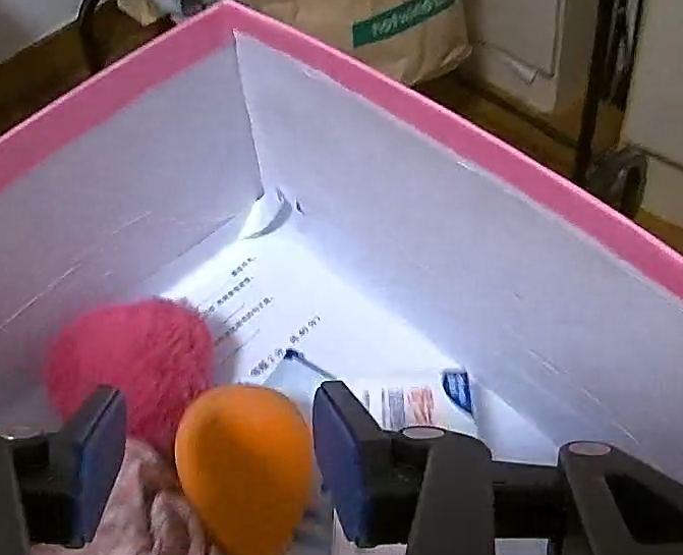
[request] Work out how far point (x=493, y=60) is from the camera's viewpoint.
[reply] The camera is 1273 mm from point (x=493, y=60).
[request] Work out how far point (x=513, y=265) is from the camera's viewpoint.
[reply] The camera is 211 mm from point (x=513, y=265).
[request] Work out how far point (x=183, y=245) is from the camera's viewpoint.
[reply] The camera is 290 mm from point (x=183, y=245).
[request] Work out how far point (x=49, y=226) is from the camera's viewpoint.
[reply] The camera is 233 mm from point (x=49, y=226).
